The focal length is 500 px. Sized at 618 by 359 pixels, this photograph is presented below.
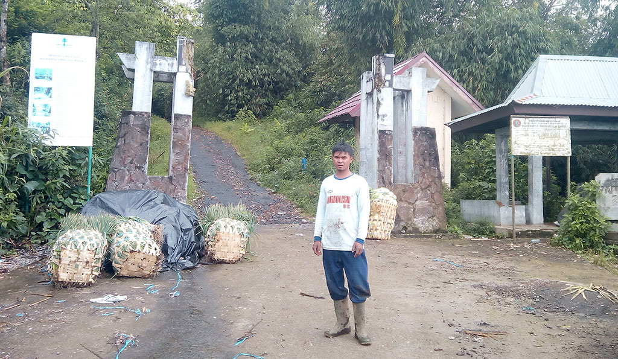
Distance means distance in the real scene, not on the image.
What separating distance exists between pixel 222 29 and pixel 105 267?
23897mm

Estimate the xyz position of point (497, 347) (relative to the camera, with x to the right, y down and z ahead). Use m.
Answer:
(1.50, 1.34, 3.94)

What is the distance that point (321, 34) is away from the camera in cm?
2856

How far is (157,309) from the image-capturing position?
4754 millimetres

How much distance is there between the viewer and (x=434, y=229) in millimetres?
9648

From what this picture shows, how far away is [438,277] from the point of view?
6.29 m

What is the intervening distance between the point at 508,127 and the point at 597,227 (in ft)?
9.66

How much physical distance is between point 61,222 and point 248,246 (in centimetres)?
264

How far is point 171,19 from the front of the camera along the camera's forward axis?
817 inches

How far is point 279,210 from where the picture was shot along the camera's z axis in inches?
499

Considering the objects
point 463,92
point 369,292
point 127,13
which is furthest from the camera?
point 127,13

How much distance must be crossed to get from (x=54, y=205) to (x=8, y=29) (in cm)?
1090

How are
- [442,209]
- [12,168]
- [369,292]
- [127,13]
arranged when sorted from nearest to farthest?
[369,292] < [12,168] < [442,209] < [127,13]

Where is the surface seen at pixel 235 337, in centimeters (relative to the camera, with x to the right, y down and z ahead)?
(-60, 130, 408)

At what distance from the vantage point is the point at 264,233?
9.23 metres

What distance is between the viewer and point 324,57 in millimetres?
26141

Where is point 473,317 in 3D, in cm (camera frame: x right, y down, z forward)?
(156, 131, 470)

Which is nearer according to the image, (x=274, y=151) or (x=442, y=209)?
(x=442, y=209)

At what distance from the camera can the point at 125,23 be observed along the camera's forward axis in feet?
58.3

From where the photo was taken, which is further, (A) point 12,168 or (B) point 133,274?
(A) point 12,168

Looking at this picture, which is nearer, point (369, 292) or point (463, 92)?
point (369, 292)

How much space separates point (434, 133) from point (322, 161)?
24.3 feet

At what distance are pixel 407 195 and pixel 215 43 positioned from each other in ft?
74.2
